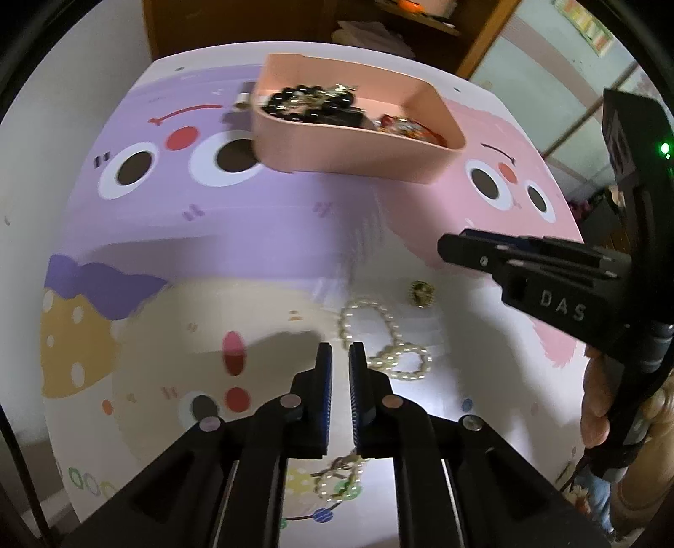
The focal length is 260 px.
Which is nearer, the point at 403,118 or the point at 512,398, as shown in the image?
the point at 512,398

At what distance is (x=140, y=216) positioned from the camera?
0.488ft

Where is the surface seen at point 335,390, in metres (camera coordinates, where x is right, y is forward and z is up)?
(0.000, 0.144, -0.061)

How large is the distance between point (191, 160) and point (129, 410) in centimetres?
19.1

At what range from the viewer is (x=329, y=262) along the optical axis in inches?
6.57

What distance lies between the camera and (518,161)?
0.277m

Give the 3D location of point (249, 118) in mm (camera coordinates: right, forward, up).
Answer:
(-80, 196, 157)

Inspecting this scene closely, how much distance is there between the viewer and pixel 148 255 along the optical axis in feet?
0.469

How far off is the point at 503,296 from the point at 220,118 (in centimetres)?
25.9

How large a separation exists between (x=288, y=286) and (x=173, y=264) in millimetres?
79

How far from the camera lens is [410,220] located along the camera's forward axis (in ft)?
0.628

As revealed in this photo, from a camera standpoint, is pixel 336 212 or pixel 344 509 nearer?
pixel 344 509

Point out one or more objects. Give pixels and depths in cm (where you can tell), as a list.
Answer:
- small beaded bracelet [337,481]
- cartoon mat [210,252]: 15.3 cm
- pearl bracelet [388,342]
- gold earring [421,291]: 17.0 cm
- pink tray [337,147]: 16.3 cm

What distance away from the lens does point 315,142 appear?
0.157 meters

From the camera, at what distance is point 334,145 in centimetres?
16.1

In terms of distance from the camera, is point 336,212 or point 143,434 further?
point 336,212

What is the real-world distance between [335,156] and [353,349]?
0.135m

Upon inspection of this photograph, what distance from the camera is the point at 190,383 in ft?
0.417
